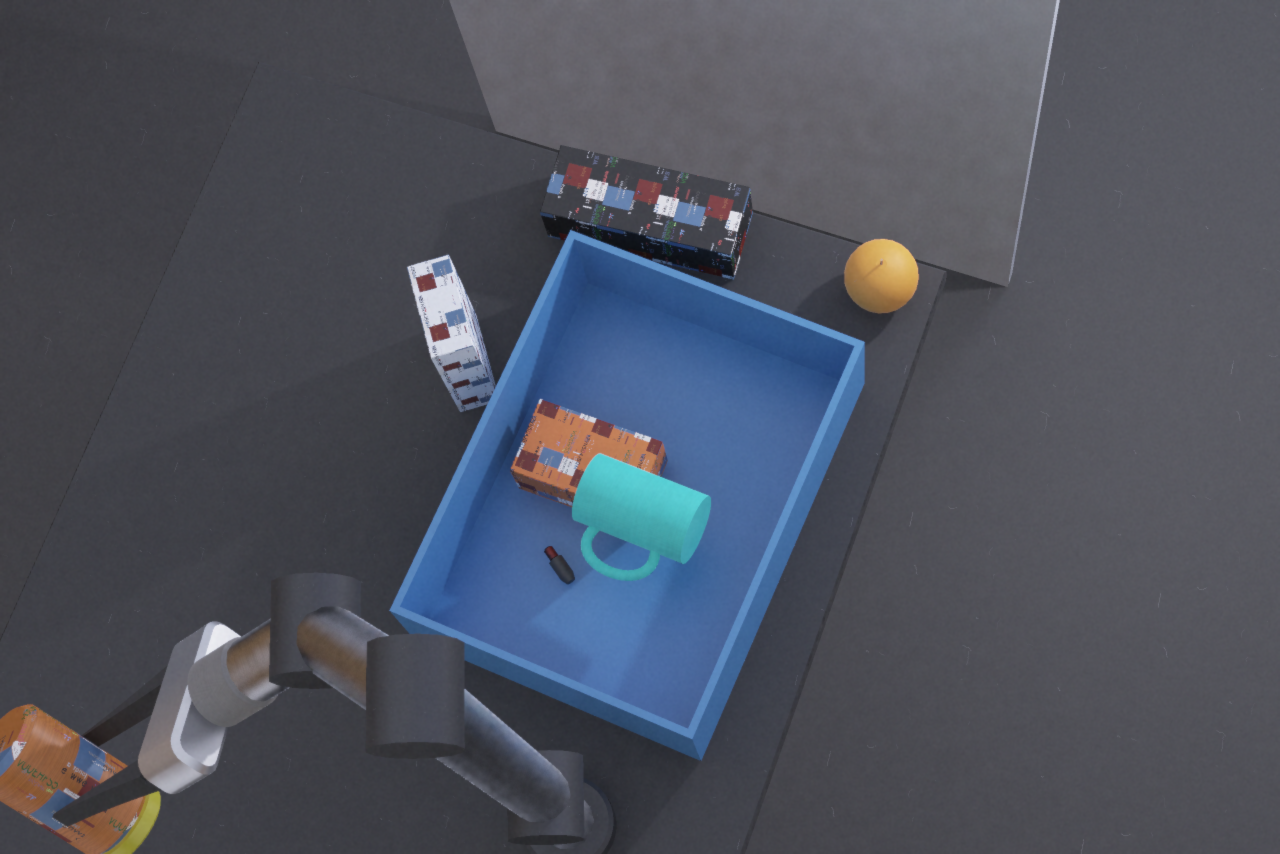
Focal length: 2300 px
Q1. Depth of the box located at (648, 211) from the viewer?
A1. Approximately 7.3ft.

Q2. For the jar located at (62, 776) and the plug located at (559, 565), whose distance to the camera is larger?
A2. The more distant is the plug.

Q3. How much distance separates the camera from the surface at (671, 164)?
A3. 10.5ft, roughly.

